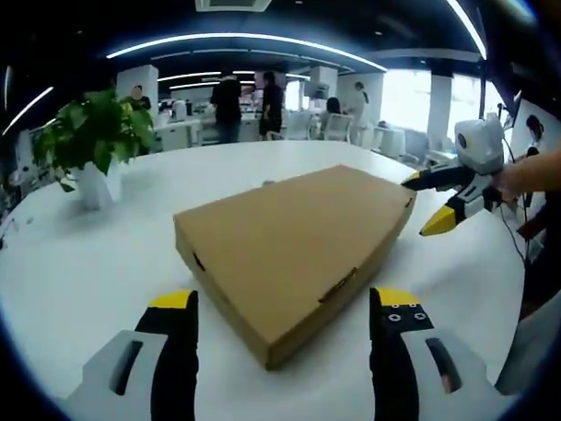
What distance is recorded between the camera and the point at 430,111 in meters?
3.23

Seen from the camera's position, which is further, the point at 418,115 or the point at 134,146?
the point at 418,115

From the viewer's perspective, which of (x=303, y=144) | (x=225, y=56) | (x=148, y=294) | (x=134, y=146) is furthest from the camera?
(x=225, y=56)

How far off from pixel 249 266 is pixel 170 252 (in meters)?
0.20

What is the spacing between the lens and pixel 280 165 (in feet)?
2.06

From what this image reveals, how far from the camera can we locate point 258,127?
9.291 ft

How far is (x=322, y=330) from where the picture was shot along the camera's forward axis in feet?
0.55

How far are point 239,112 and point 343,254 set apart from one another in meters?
2.77

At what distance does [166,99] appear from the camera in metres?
4.84

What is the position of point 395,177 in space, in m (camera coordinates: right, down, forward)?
(0.409, -0.116, 0.599)

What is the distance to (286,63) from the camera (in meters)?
4.86

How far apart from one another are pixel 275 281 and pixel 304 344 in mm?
95

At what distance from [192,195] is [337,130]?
3.00m

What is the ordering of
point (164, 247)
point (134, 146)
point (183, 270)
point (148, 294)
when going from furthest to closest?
point (134, 146)
point (164, 247)
point (183, 270)
point (148, 294)

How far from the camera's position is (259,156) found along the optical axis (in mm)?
727

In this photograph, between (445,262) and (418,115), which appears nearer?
(445,262)

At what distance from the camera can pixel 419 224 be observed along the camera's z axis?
1.113 feet

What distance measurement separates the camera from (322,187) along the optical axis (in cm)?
24.5

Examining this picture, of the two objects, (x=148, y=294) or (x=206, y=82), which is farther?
(x=206, y=82)

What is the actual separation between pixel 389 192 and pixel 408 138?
280.7cm

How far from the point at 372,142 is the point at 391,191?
15.339 feet

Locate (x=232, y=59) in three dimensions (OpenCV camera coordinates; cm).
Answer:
(-143.4, -439.7, 430.6)

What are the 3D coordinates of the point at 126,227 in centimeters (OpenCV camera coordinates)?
(-30.5, 3.5, 29.6)
